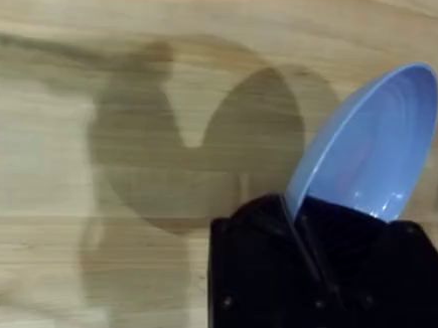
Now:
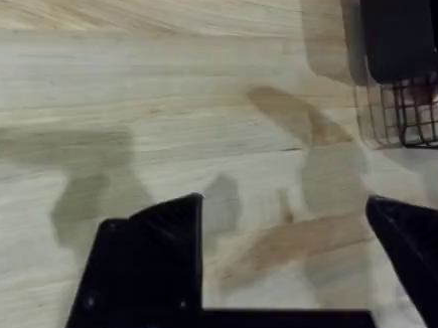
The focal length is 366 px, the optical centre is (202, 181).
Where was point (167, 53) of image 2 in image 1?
[330, 12]
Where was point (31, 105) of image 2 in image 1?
[188, 38]
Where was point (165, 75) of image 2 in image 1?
[321, 36]
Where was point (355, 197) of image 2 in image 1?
out of view
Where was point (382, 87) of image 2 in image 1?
out of view
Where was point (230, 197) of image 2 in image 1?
hidden
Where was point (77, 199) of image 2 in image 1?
[207, 148]
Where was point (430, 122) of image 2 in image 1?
out of view
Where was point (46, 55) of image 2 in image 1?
out of view
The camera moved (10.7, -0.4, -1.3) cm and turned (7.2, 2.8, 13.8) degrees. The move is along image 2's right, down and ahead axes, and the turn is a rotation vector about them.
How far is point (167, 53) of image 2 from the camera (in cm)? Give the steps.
Same point in image 1: (330, 12)
Lens distortion: small
Without the rotation = (330, 12) rotated by (-7.2, -2.8, -13.8) degrees = (269, 45)
Shift in x = 269 - 167 = 102 px
Pixels from centre = 269 - 202 = 67 px
Depth = (focal length × move right - pixels from centre × move ahead) / shift = (366 × 10.7 - 67 × (-1.3)) / 102 = (3916.2 - (-87.1)) / 102 = 4003.3 / 102 = 39.2 cm
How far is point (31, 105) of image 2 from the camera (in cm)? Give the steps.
Same point in image 1: (188, 38)
Lens distortion: small
Without the rotation = (188, 38) rotated by (-7.2, -2.8, -13.8) degrees = (144, 97)
Shift in x = 144 - 31 = 113 px
Pixels from centre = 144 - 202 = -58 px
Depth = (focal length × move right - pixels from centre × move ahead) / shift = (366 × 10.7 - (-58) × (-1.3)) / 113 = (3916.2 - 75.4) / 113 = 3840.8 / 113 = 34.0 cm
